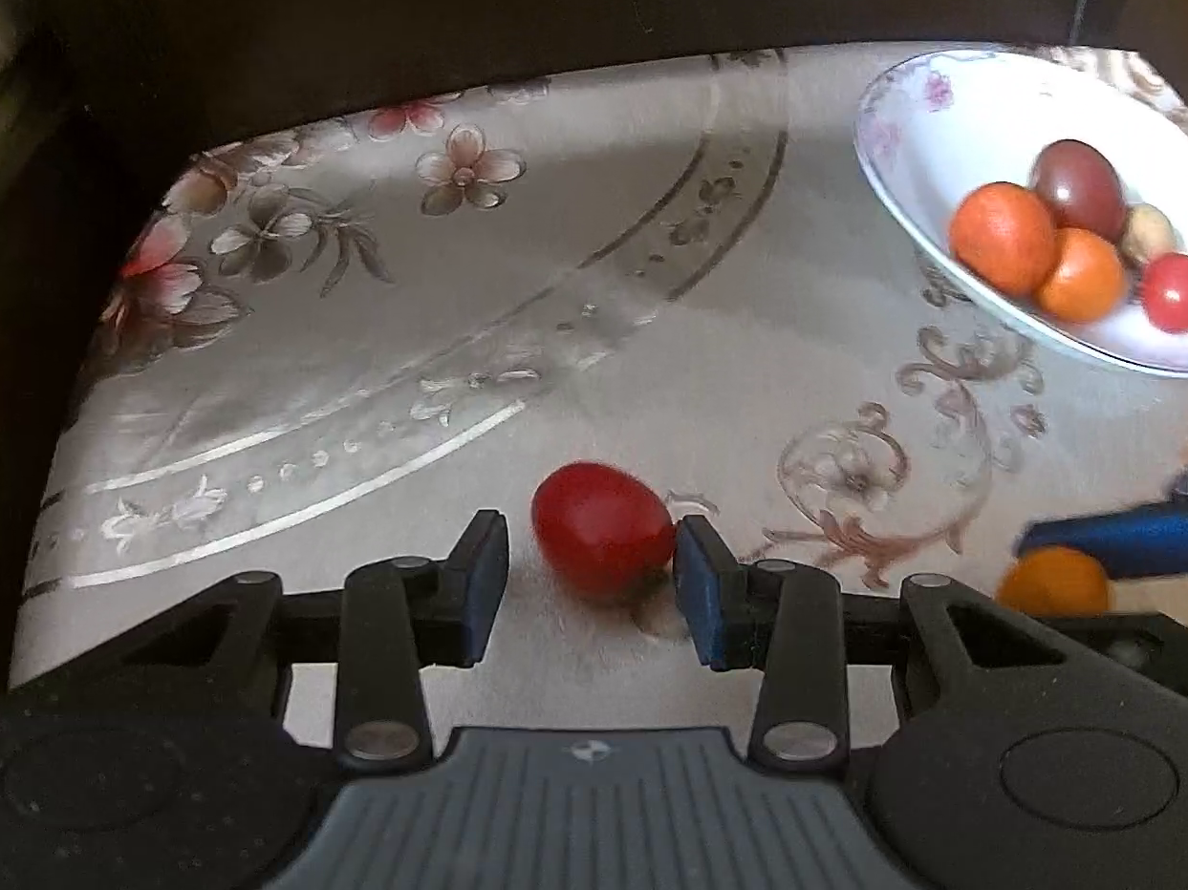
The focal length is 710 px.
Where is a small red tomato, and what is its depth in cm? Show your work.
Location: (601, 526)
Edges: (557, 470), (641, 580)
Apparent size = √((641 - 557)² + (580 - 470)²) = 138 px
Real size ≈ 3.2 cm
Depth = focal length × real size / apparent size = 710 × 3.2 / 138 = 16.5 cm
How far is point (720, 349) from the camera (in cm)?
21.5
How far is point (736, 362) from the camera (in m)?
0.212
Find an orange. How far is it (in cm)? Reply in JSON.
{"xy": [1000, 228], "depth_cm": 18.2}
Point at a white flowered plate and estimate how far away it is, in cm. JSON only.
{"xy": [952, 121], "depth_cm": 26.4}
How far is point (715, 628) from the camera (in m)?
0.104
